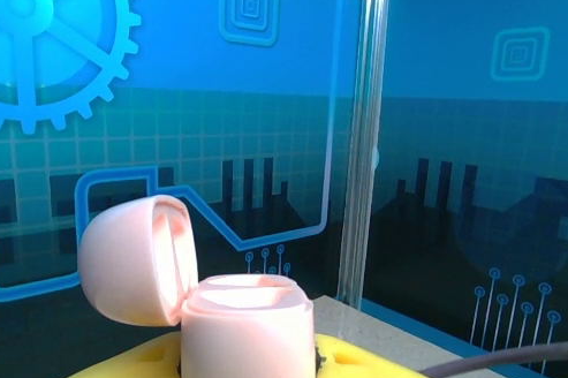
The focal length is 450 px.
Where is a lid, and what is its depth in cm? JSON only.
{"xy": [137, 266], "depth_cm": 7.3}
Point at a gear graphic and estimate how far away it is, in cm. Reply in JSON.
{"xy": [17, 13], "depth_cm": 50.2}
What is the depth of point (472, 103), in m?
0.728
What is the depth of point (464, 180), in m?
0.753
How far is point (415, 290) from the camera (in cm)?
84.9
